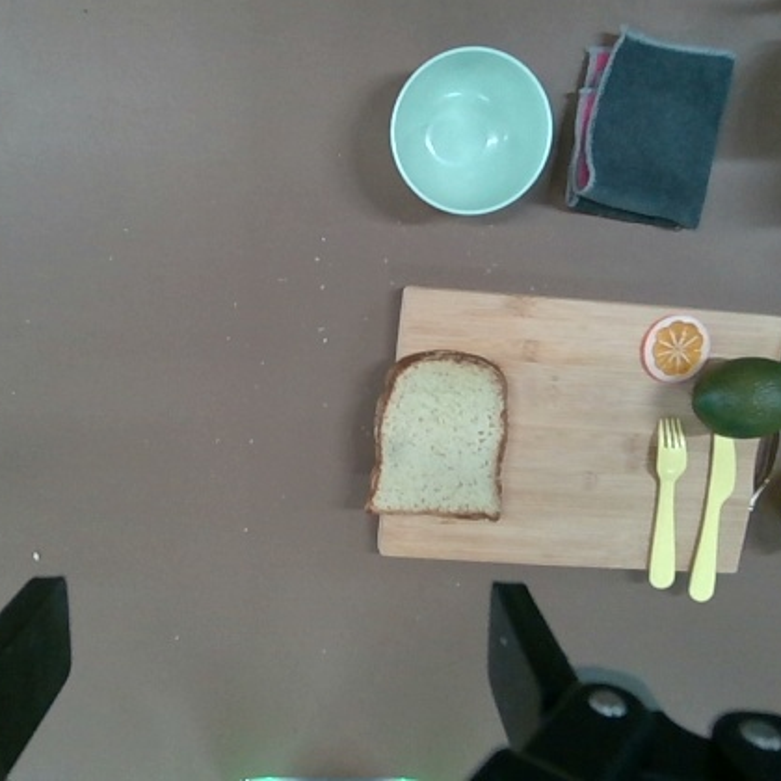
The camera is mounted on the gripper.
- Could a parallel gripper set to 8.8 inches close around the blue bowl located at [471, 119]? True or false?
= True
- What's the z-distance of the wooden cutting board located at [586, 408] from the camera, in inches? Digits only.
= 24.2
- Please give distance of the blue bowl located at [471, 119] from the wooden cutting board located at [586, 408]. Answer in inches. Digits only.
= 10.3
